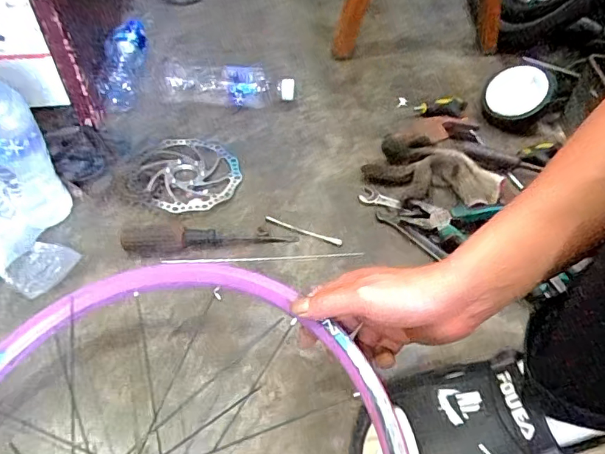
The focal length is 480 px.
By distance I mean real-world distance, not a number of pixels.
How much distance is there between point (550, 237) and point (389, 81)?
1.864 feet

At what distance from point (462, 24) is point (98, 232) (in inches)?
32.46

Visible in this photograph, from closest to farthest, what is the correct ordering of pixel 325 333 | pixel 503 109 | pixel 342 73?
pixel 325 333 < pixel 503 109 < pixel 342 73

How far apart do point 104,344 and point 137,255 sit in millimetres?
117

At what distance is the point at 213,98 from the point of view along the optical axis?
2.546 feet

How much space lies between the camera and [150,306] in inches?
21.33

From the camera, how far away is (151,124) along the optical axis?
0.748m

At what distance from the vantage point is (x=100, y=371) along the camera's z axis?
493mm

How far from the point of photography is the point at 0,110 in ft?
1.637

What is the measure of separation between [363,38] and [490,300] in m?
0.666

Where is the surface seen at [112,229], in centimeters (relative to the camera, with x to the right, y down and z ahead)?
(-24.0, 0.3, 60.5)

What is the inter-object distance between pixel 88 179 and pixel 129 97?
0.179 m

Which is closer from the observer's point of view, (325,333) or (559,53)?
(325,333)

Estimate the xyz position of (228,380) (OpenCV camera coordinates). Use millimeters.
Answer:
(-76, 158, 492)

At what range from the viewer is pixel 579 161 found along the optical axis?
1.121 feet

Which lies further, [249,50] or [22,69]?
[249,50]

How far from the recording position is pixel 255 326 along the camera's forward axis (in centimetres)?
52.8

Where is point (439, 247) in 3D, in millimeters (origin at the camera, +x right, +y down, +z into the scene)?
(171, 26, 594)

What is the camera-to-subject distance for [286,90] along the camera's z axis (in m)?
0.771

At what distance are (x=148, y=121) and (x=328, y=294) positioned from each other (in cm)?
50.2

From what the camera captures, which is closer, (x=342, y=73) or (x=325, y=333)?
(x=325, y=333)

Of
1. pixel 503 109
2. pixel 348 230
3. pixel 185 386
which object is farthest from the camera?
pixel 503 109

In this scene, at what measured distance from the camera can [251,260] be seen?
1.917 ft
